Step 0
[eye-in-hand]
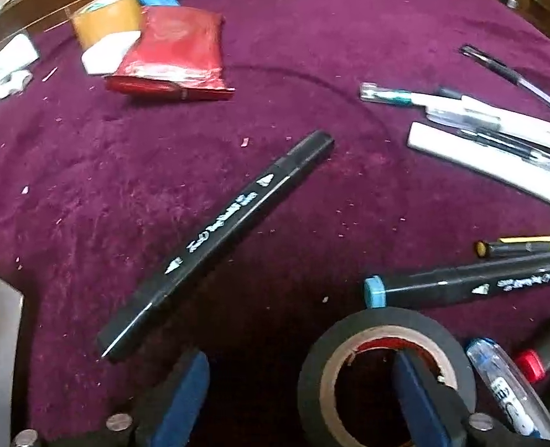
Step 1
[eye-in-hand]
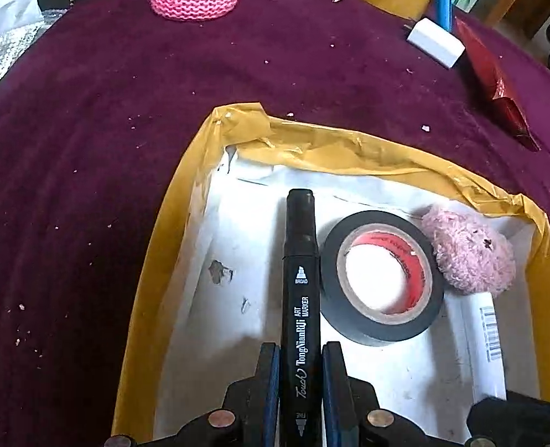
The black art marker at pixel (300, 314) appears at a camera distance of 117 mm.
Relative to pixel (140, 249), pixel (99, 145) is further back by 22 mm.
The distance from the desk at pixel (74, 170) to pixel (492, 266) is 215 mm.
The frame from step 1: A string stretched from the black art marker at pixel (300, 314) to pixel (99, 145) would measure 138 mm.
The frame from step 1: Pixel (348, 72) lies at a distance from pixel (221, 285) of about 194 mm.
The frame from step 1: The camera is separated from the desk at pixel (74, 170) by 155 mm.
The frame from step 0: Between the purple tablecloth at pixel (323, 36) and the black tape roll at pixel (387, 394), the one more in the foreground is the black tape roll.
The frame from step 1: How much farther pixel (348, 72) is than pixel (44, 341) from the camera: 128 mm.
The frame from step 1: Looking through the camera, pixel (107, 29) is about 218 mm away.
